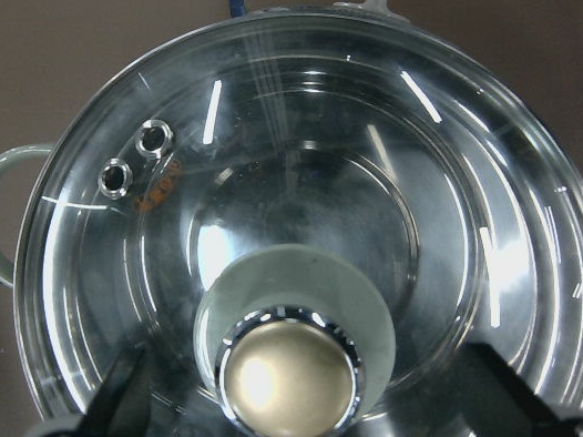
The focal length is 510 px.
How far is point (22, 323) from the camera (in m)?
0.217
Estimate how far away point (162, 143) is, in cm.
23.0
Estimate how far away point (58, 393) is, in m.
0.219
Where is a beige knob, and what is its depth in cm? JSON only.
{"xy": [288, 384], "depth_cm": 14.8}
